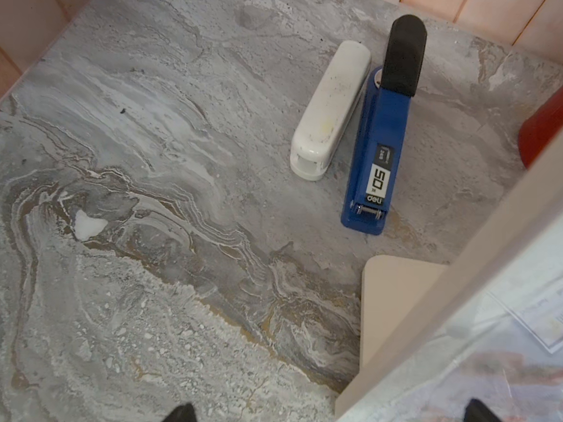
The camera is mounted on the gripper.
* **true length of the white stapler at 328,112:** 0.109 m
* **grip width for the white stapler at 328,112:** 0.031 m
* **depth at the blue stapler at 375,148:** 0.219 m
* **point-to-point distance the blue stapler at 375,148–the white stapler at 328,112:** 0.041 m
